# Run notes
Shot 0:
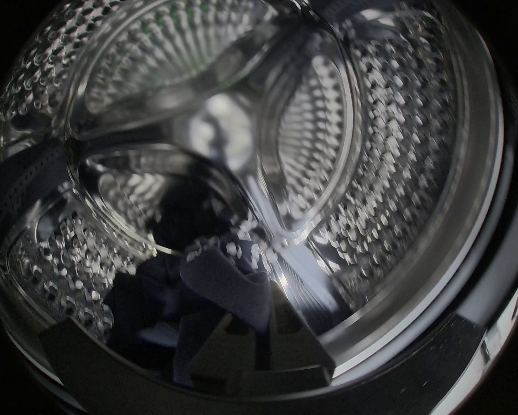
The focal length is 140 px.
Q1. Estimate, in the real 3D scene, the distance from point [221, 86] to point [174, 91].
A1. 5.9 cm

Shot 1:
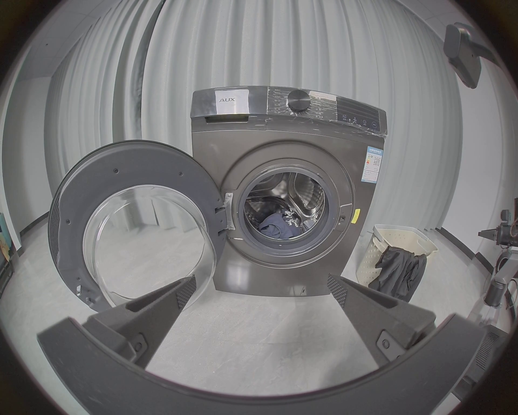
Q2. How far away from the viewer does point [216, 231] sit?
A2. 40.6 cm

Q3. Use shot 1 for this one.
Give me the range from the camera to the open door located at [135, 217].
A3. 105.8 cm

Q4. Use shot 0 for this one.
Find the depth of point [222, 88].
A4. 13.8 cm

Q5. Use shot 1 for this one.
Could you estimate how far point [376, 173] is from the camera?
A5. 36.8 cm

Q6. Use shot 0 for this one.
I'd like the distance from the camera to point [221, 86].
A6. 13.7 cm

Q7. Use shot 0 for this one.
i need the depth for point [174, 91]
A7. 12.3 cm

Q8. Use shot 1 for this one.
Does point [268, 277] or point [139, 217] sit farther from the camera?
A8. point [139, 217]

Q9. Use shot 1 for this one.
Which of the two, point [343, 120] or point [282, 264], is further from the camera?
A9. point [282, 264]

